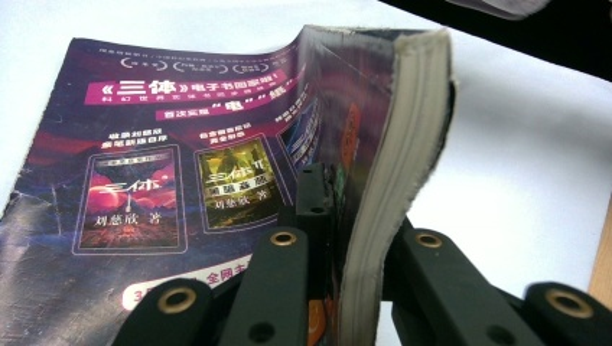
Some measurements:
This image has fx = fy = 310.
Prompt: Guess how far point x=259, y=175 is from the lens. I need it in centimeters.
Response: 16.5 cm

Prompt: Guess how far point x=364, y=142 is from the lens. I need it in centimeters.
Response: 6.5 cm

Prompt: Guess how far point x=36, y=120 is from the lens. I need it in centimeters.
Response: 18.2 cm

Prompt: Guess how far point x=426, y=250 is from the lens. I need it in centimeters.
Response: 7.0 cm

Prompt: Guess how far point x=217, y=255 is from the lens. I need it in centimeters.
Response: 12.8 cm

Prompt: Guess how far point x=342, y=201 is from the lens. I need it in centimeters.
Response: 7.6 cm

